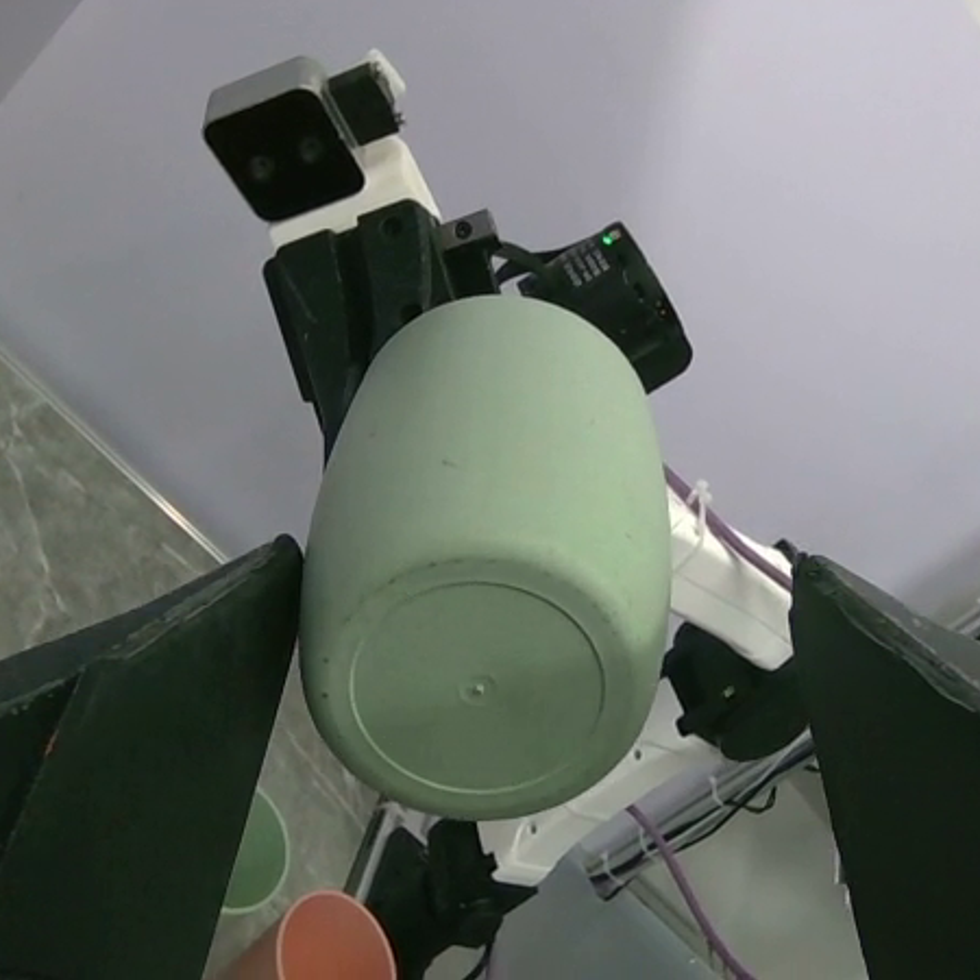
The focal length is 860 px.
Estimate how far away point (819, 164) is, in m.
0.799
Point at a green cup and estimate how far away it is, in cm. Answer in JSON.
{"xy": [264, 850], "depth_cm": 51.9}
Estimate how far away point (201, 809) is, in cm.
11.1
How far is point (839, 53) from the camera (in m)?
0.767
